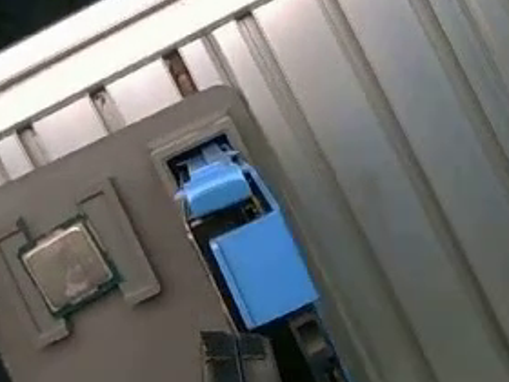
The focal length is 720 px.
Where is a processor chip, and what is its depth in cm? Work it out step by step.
Position in the image: (68, 264)
Opposite edges: (49, 233), (87, 301)
Apparent size = sqrt((87 - 49)^2 + (301 - 233)^2) = 78 px
Real size ≈ 3.6 cm
Distance from the camera = focal length * real size / apparent size = 720 * 3.6 / 78 = 33.2 cm
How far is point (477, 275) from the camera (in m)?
0.35
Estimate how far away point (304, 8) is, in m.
0.35
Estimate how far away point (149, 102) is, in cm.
34.8
